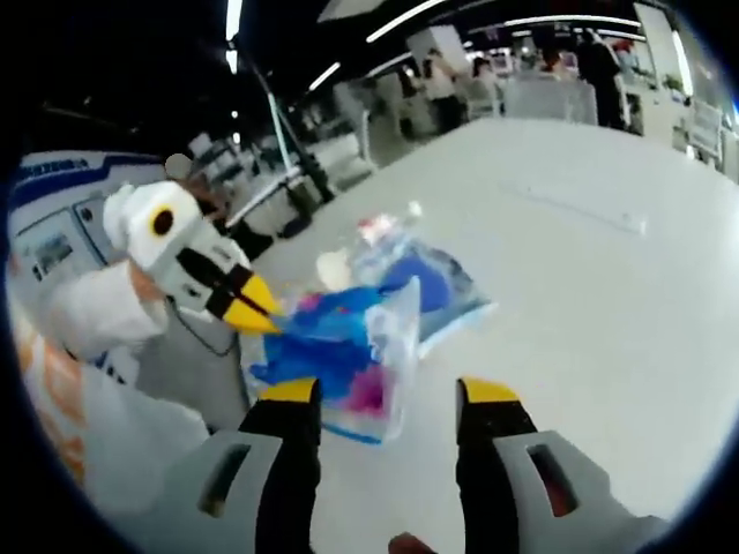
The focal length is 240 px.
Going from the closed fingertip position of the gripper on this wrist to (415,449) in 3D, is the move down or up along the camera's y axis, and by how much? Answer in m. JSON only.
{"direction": "down", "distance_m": 0.108}

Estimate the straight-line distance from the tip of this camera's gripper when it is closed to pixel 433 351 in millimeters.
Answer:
133

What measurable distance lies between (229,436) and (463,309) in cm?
24.2

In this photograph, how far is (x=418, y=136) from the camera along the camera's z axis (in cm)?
384.7

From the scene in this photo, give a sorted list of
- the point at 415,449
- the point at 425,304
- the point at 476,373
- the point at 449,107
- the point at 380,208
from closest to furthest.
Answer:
the point at 415,449 → the point at 476,373 → the point at 425,304 → the point at 380,208 → the point at 449,107

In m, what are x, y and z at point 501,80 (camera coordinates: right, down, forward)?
(1.549, -2.484, 2.196)

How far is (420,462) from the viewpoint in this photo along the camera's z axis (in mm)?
166

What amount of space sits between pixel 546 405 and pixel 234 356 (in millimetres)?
476

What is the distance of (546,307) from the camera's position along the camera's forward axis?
0.224 m

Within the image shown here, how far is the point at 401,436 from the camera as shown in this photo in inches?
7.54

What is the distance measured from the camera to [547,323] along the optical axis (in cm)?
21.1

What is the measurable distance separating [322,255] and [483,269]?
22.3 cm

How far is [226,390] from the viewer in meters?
0.299

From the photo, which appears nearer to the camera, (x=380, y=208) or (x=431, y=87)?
(x=380, y=208)

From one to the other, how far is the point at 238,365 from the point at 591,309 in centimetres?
52.8

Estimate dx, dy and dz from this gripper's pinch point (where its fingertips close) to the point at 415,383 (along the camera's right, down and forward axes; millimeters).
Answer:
(21, 61, 102)

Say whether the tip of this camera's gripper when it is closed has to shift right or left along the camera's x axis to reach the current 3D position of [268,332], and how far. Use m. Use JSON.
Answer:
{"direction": "left", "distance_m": 0.099}

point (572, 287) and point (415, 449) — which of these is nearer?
point (415, 449)

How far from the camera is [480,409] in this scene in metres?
0.070

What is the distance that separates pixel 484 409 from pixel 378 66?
200.19 inches

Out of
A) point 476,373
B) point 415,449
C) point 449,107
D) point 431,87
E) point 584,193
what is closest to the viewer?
point 415,449

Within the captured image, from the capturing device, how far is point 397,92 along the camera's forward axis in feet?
12.114

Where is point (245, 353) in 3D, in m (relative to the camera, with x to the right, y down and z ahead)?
(-0.244, 0.149, 0.365)

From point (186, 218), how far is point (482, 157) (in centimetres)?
64.3

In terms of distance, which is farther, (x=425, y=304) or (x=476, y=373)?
(x=425, y=304)

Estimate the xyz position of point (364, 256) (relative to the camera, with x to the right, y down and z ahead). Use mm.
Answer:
(-31, -21, 398)

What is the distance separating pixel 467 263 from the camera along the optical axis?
0.322 m
